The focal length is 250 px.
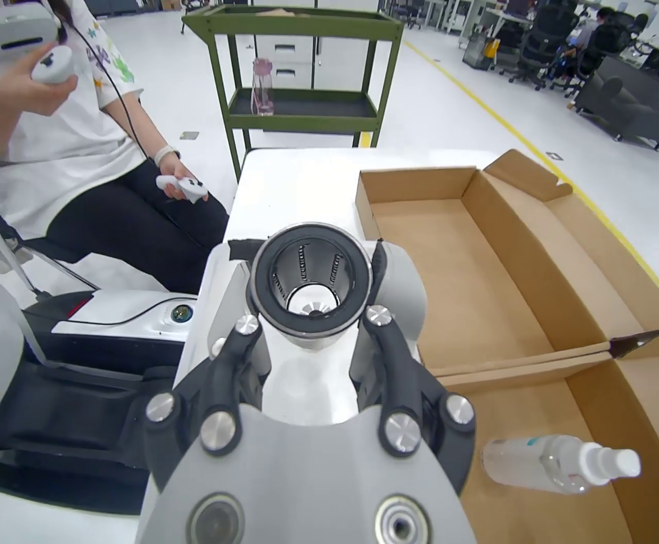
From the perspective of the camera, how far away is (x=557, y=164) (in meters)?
1.732

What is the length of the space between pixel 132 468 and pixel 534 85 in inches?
195.56

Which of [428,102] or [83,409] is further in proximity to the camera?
[428,102]

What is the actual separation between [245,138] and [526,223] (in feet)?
4.525

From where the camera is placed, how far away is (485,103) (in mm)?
2435

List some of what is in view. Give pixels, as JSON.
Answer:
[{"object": "cylinder", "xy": [311, 279]}]

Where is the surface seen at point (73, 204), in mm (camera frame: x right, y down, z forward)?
(-522, -115, 494)

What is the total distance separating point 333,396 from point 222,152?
5.842 ft

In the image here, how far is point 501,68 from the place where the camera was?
11.101ft

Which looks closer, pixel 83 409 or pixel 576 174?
pixel 83 409

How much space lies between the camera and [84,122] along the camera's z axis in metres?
0.486

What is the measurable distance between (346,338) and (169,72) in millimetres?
3559

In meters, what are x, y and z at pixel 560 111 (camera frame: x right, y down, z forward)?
(2.655, -1.627, 2.479)

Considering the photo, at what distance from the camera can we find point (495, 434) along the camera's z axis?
23.8cm

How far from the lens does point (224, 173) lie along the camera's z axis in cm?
150.7

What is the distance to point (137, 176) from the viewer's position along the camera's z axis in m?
0.596

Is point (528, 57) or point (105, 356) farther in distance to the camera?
point (528, 57)

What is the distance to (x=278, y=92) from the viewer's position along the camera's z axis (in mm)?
1180
